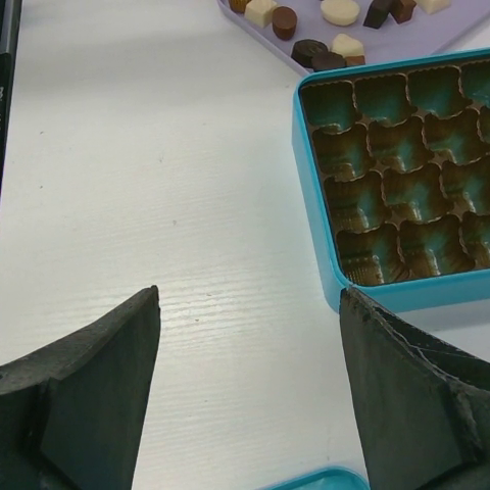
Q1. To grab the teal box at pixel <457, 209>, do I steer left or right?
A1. Right

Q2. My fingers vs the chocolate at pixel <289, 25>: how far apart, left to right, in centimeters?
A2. Right 3.6 cm

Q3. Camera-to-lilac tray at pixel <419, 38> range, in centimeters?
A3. 42.9 cm

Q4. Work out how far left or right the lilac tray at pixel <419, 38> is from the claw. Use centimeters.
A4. Right 16.4 cm

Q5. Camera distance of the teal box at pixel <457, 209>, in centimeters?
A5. 29.8 cm

